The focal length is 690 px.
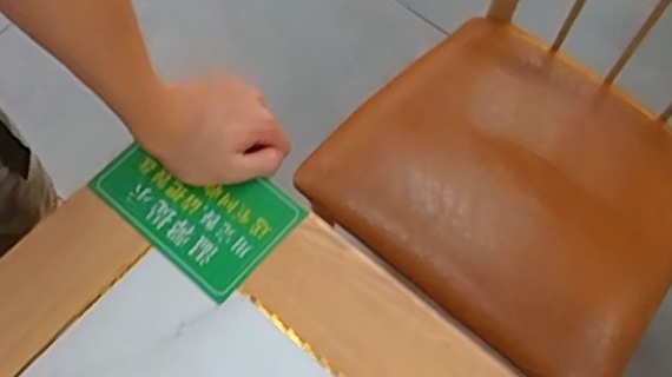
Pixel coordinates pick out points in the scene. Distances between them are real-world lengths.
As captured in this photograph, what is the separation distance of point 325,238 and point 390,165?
14.53 inches

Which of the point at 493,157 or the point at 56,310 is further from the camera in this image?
the point at 493,157

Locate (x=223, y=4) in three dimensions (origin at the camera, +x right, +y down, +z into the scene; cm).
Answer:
(-27.8, -45.6, 169.7)

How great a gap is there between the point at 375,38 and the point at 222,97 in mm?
1109

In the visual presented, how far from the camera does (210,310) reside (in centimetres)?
50.6

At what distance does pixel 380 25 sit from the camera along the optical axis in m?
1.58

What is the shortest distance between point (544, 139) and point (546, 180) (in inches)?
2.43

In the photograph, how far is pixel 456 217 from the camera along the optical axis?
0.86 meters

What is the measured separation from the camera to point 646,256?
81.6cm

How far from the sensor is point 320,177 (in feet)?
2.94

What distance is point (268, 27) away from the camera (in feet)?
5.51

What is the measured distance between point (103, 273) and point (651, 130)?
0.73m

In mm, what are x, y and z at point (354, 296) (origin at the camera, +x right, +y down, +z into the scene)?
(14, 80, 508)

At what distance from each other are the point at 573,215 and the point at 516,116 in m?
0.16

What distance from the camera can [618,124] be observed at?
0.91 metres

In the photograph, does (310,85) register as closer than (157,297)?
No

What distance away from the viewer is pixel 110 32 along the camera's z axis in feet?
1.34

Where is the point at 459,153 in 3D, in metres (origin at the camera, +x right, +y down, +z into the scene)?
(0.159, -0.045, 0.888)

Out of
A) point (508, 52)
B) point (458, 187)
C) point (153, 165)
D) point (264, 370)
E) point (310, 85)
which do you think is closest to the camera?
point (264, 370)

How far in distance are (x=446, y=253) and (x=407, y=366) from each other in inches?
14.86

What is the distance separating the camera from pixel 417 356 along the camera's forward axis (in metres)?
0.49

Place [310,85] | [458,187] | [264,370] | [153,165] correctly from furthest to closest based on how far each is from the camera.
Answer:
[310,85], [458,187], [153,165], [264,370]
